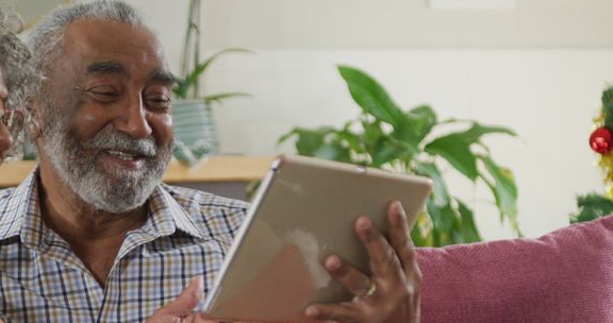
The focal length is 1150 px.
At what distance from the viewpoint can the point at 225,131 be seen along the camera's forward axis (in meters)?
3.78

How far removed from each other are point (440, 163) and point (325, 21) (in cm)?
67

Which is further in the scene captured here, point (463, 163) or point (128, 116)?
point (463, 163)

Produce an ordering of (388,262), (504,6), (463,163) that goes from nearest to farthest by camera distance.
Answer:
(388,262) → (463,163) → (504,6)

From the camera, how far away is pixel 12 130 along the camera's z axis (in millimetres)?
1419

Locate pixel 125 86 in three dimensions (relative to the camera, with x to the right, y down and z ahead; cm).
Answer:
(-29, -12, 183)

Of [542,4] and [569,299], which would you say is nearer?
[569,299]

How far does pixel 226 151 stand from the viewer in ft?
12.4

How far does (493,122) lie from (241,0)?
101 centimetres

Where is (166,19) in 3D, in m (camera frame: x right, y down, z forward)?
(-0.45, -0.46, 3.72)

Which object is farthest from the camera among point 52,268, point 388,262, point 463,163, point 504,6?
point 504,6

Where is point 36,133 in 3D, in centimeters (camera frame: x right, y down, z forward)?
(-44, -5, 185)

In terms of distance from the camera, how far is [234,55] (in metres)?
3.79

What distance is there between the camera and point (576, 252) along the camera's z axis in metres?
2.03

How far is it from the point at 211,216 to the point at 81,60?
33 centimetres

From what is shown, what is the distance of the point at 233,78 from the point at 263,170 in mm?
504

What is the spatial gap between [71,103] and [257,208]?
2.17 feet

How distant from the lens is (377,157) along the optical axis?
11.2ft

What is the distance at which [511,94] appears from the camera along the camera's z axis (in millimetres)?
4103

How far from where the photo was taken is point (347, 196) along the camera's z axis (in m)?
1.31

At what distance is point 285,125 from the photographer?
3.86 metres

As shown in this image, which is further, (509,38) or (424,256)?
(509,38)

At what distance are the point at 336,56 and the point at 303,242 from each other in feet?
8.57
